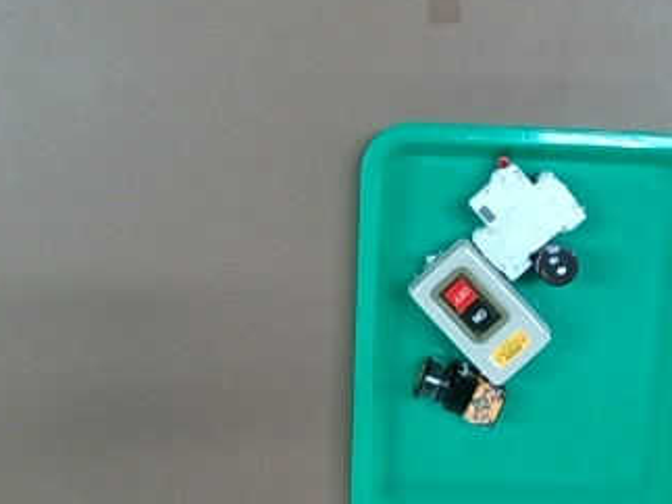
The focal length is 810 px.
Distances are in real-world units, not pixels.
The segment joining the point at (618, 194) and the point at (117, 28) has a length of 40.2 centimeters.
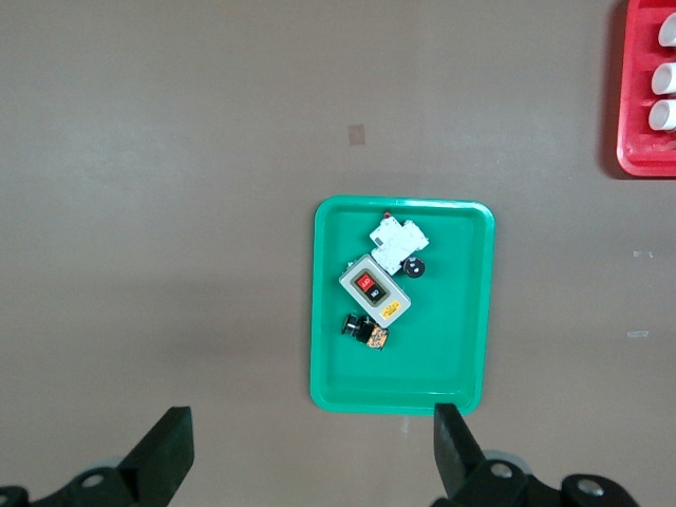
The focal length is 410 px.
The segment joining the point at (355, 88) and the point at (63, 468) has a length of 77.5 centimeters.
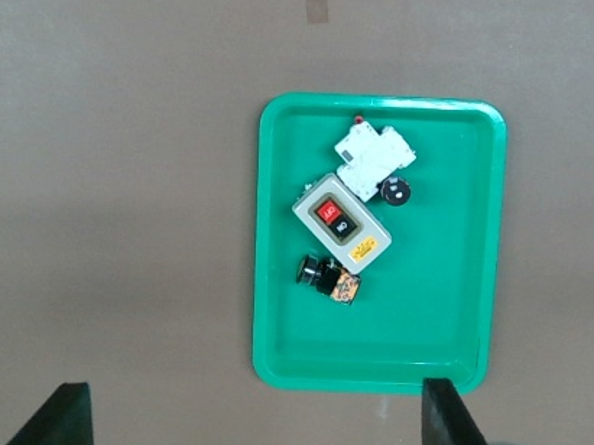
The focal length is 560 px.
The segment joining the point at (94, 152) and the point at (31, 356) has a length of 25.6 centimeters.
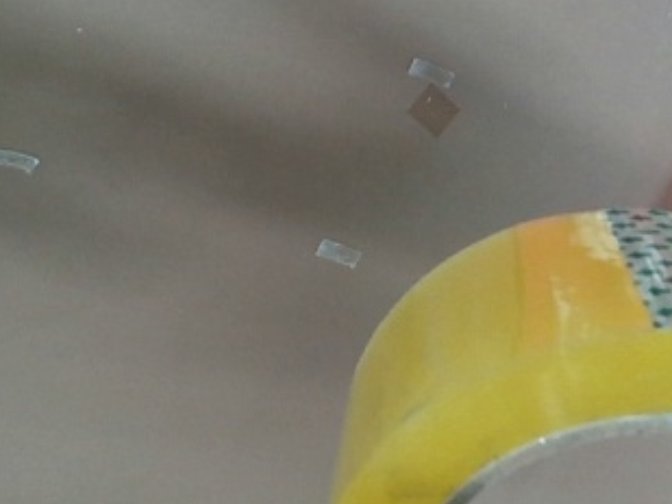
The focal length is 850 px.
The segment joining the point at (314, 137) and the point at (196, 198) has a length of 7.9 centimeters.
